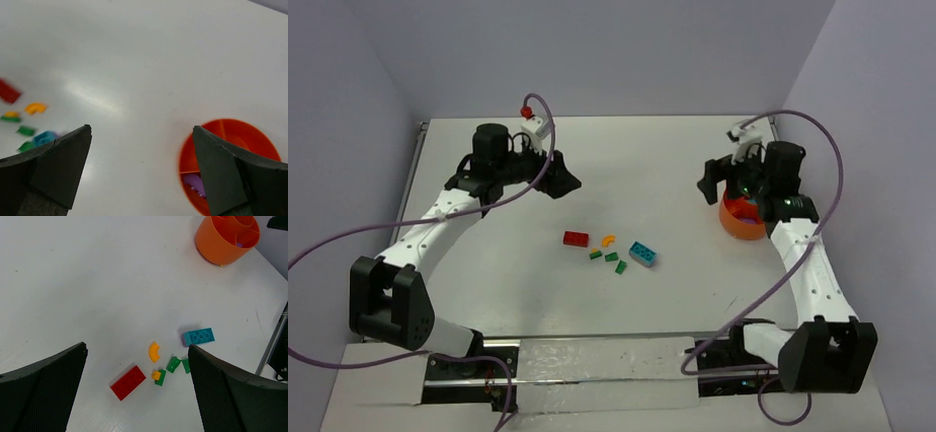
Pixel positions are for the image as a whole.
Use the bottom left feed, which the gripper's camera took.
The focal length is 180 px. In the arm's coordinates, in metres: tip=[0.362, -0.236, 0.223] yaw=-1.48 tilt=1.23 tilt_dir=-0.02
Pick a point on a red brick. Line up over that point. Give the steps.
Red brick: pixel (128, 382)
Where the gripper would land: (107, 367)
Error right in the image ≈ 0.039 m
Error up in the image ≈ -0.027 m
Image right, in the arm's axes = (cos(yaw), sin(yaw)) = (cos(-1.48), sin(-1.48)) = (0.091, -0.996)
Image up, in the arm's axes = (-sin(yaw), cos(yaw)) = (0.996, 0.091)
Move = error right × image right + error up × image up = 0.039 × (0.091, -0.996) + (-0.027) × (0.996, 0.091) = (-0.023, -0.041) m
Goal = tip + move = (0.362, -0.236) + (-0.023, -0.041) = (0.339, -0.277) m
Length of the move = √((-0.023)² + (-0.041)²) = 0.047 m
Lined up before the move (within 0.02 m)? 0.047 ≥ 0.02, so no
